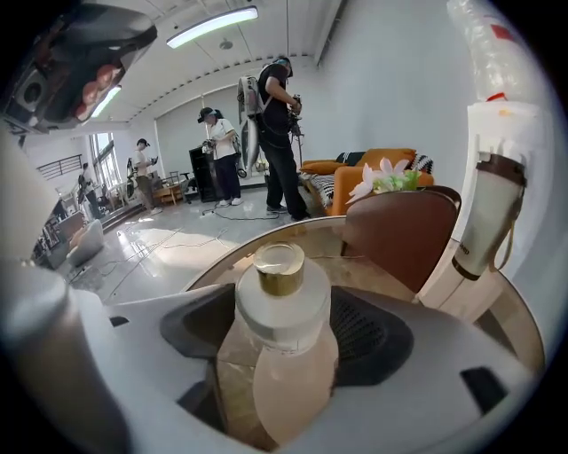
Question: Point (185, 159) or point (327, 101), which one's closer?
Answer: point (327, 101)

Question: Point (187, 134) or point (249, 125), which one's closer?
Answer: point (249, 125)

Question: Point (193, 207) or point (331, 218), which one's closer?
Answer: point (331, 218)

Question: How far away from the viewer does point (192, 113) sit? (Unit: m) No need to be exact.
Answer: 2.4

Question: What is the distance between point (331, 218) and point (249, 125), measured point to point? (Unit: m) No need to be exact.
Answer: 1.1

